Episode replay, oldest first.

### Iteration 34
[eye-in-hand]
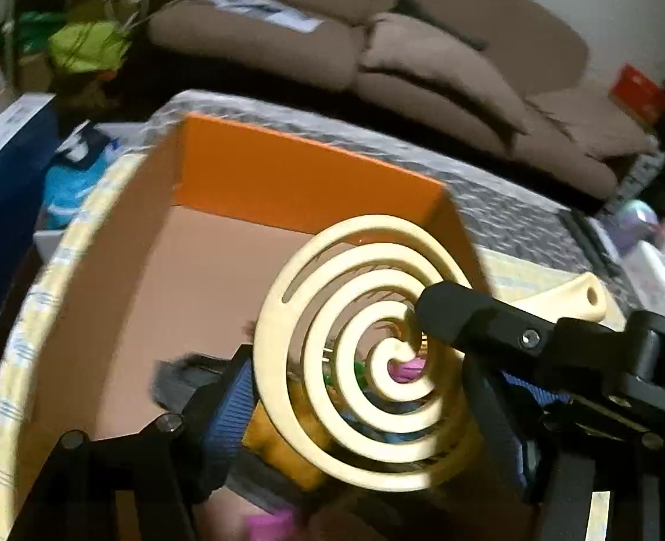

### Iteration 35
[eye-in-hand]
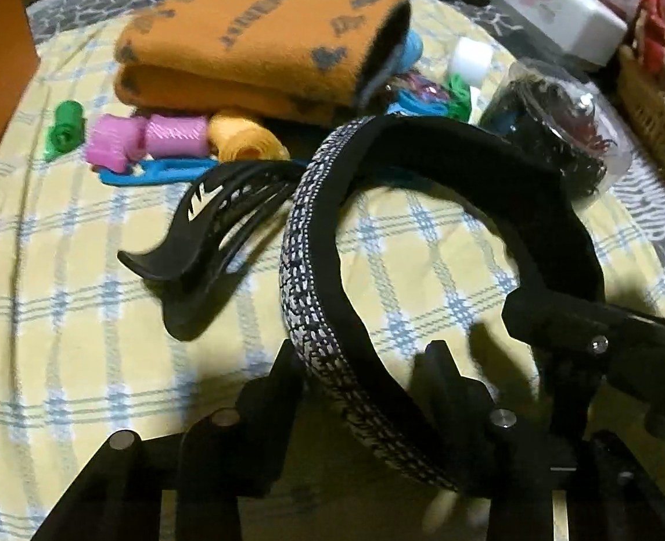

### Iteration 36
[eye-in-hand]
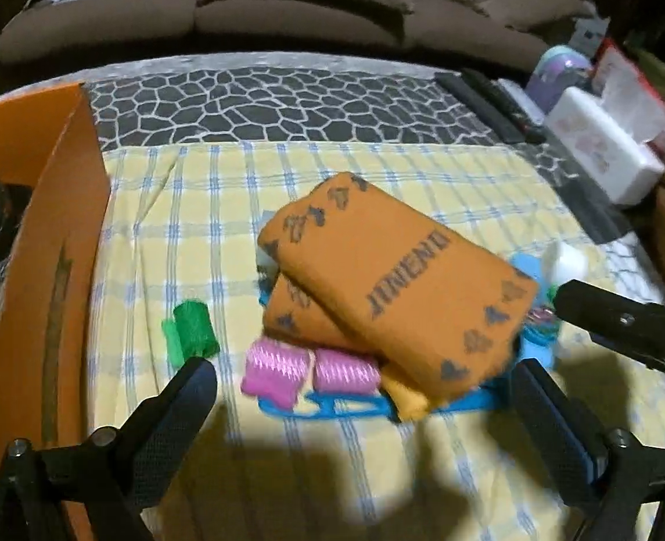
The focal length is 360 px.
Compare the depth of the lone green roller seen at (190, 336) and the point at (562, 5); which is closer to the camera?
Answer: The lone green roller seen at (190, 336)
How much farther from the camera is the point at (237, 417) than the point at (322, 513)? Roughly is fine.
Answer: 22 mm
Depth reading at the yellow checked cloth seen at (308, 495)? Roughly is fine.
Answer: 149 mm
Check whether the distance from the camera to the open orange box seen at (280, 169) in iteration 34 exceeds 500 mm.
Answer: No
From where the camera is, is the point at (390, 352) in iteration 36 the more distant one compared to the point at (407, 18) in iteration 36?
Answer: No
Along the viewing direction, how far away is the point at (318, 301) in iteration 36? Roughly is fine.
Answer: 166 mm
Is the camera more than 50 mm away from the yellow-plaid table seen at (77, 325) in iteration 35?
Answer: Yes
